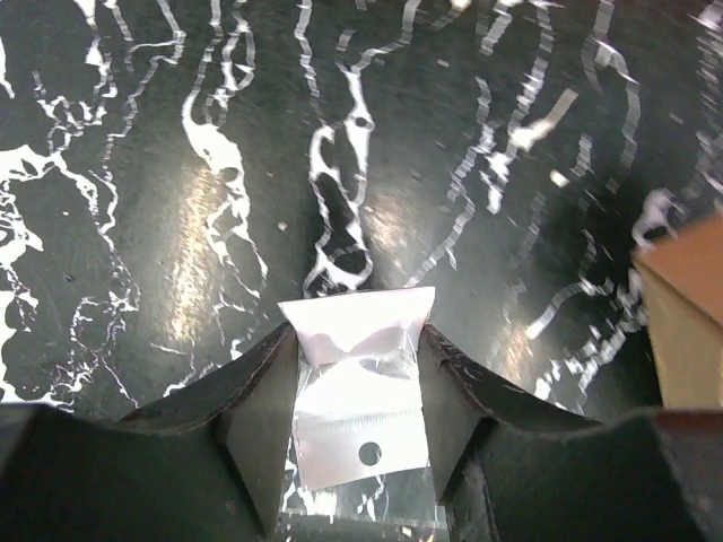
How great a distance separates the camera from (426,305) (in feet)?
0.486

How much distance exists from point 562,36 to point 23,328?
272mm

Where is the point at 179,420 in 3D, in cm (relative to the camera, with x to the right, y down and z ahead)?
(-2.8, 2.2, 6.7)

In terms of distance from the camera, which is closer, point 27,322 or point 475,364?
point 475,364

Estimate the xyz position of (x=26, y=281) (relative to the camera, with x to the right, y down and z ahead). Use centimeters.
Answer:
(-14.6, 0.3, 18.9)

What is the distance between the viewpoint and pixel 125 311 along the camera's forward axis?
19.7cm

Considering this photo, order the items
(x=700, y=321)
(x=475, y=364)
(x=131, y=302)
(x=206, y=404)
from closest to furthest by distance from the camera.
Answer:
(x=206, y=404) → (x=475, y=364) → (x=700, y=321) → (x=131, y=302)

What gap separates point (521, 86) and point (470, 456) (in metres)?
0.175

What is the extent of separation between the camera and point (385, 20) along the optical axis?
7.23 inches

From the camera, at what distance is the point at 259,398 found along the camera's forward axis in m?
0.091

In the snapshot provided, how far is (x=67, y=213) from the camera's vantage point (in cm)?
18.5

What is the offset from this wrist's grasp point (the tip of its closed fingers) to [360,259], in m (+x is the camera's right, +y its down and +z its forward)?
(0.001, -0.027, 0.056)

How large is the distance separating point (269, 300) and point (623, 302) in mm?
180

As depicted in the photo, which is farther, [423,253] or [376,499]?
[376,499]

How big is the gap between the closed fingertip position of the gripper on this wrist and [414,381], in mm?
27

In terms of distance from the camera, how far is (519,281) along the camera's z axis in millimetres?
217

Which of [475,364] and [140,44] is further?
[140,44]

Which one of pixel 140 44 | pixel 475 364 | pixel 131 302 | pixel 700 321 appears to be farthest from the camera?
pixel 131 302

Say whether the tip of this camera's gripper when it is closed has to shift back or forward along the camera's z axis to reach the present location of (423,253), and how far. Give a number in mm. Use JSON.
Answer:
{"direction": "forward", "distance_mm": 59}

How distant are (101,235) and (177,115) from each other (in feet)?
0.201

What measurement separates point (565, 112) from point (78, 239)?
22.4 centimetres

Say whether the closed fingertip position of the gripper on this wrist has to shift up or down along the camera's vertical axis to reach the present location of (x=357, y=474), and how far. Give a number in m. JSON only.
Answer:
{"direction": "down", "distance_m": 0.050}

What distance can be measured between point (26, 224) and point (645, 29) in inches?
11.22

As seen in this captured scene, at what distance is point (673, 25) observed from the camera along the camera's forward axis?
0.652 ft

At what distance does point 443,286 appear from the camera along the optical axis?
0.213 metres

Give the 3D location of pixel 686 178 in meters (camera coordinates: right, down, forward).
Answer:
(0.160, -0.048, 0.216)

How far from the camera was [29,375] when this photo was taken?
198 millimetres
